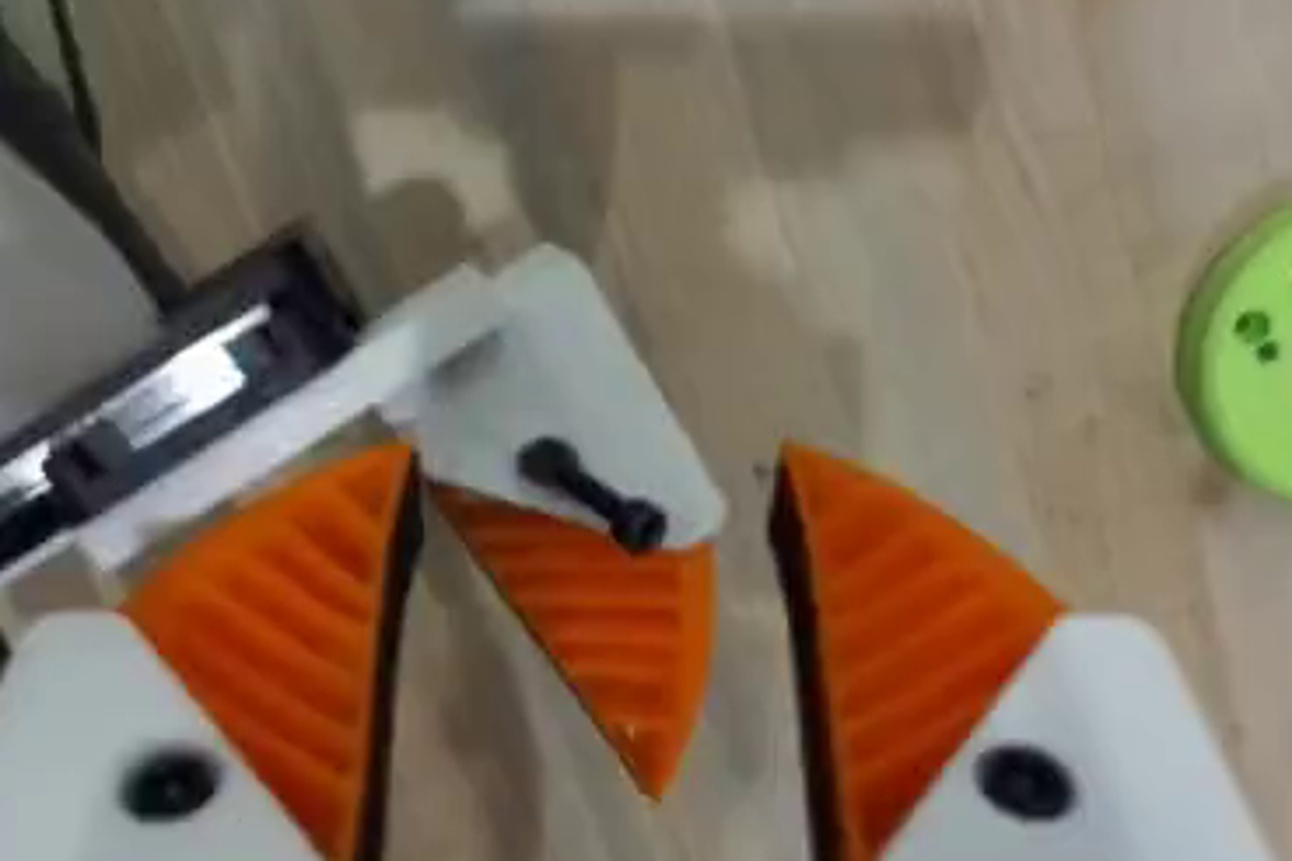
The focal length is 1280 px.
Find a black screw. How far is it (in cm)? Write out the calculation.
Location: (554, 470)
Endpoints: (525, 445), (662, 541)
Size in pixels = √((662 - 525)² + (541 - 445)²) = 167 px
Real size ≈ 2.7 cm
Distance from the camera = focal length × real size / size in pixels = 1280 × 2.7 / 167 = 20.7 cm
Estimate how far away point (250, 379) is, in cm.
18.7
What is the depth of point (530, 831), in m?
0.421
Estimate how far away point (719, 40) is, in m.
0.349
